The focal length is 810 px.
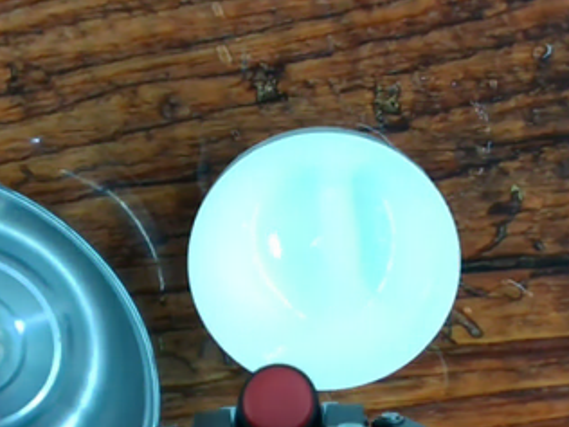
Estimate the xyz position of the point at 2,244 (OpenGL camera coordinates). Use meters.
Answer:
(-0.173, -0.019, -0.501)

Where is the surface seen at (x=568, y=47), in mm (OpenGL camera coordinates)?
(169, 98, -484)

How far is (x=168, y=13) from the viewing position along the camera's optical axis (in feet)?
1.575

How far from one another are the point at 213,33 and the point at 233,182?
3.90 inches

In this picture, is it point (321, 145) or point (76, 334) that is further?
point (76, 334)

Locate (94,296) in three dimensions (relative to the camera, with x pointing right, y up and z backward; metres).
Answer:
(-0.116, -0.051, -0.497)

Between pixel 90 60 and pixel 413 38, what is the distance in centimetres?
19.3

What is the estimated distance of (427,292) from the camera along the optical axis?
0.465 meters

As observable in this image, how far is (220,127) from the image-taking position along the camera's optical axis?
499mm

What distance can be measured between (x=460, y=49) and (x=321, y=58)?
0.272ft

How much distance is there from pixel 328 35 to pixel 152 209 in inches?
6.08

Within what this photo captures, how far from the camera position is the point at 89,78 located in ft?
1.610

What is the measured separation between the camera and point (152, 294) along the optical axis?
0.531m

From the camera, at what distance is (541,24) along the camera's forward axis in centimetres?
48.0

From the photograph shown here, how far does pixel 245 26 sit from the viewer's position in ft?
1.581

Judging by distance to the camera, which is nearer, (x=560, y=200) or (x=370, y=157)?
(x=370, y=157)

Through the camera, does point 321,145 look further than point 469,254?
No

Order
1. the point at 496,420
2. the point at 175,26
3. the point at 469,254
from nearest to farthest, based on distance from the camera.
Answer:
the point at 175,26 → the point at 469,254 → the point at 496,420

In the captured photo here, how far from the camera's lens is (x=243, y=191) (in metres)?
0.461

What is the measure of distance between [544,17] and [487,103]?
0.059 metres

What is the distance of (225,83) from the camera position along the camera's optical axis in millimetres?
492

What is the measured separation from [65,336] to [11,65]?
172 mm

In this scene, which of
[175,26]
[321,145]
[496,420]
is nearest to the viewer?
[321,145]
